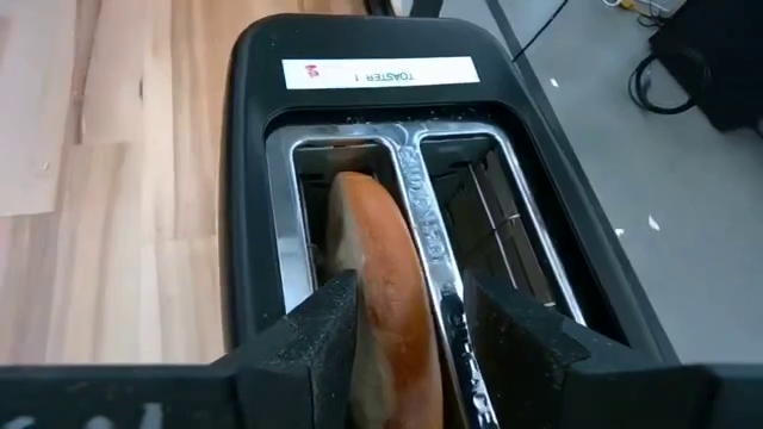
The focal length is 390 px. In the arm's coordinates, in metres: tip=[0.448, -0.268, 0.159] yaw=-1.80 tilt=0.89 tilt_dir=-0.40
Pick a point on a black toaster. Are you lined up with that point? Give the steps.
Black toaster: at (394, 155)
Where the gripper would land, going straight down: (415, 282)
Error right in the picture ≈ -0.005 m
Error up in the picture ≈ 0.046 m
Picture right, in the arm's axes = (cos(yaw), sin(yaw)) = (cos(-1.80), sin(-1.80)) = (-0.227, -0.974)
Picture up, in the arm's axes = (-sin(yaw), cos(yaw)) = (0.974, -0.227)
Move = error right × picture right + error up × picture up = -0.005 × (-0.227, -0.974) + 0.046 × (0.974, -0.227) = (0.046, -0.006) m
New position = tip + move = (0.448, -0.268) + (0.046, -0.006) = (0.494, -0.274) m
Length of the move = √(0.046² + (-0.006)²) = 0.046 m
Lined up (within 0.02 m)? 0.046 ≥ 0.02, so no
